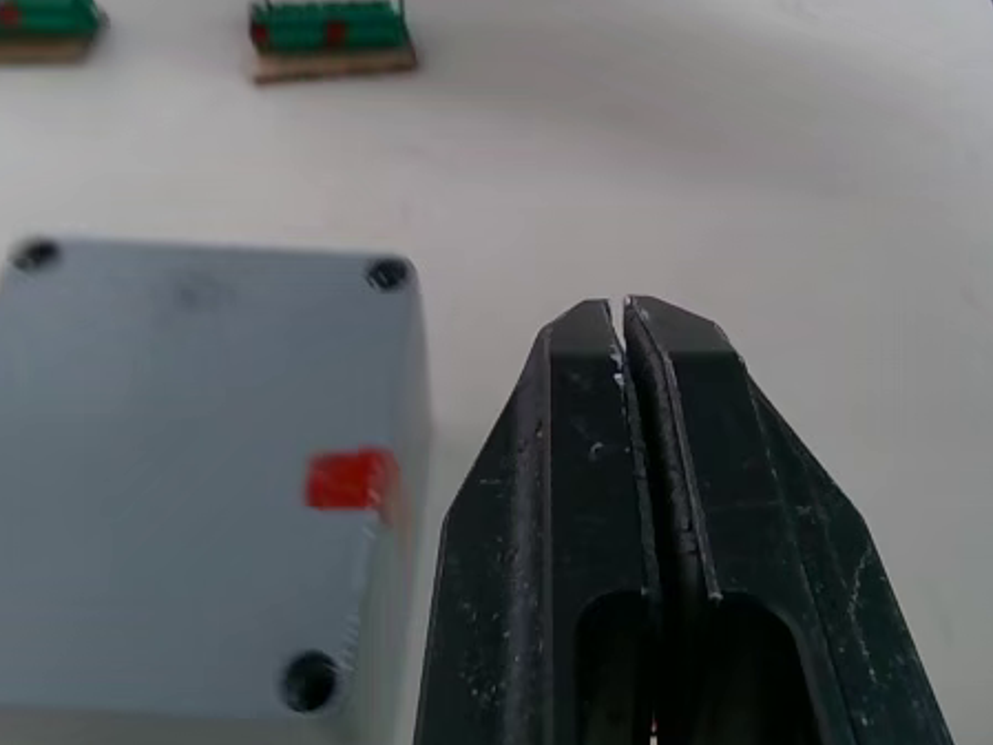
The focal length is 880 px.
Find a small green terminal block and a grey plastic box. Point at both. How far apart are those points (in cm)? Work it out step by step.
Small green terminal block: pixel (306, 38), depth ~ 27.0 cm
Grey plastic box: pixel (100, 584), depth ~ 11.5 cm
Offset across the image ~ 11.2 cm
Depth offset = 27.0 - 11.5 = 15.5 cm
Straight-line distance = sqrt(offset across the image**2 + depth offset**2) = sqrt(11.2**2 + 15.5**2) = 19.1 cm
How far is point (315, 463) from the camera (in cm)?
12.7
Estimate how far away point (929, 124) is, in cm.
27.2
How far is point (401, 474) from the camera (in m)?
0.14
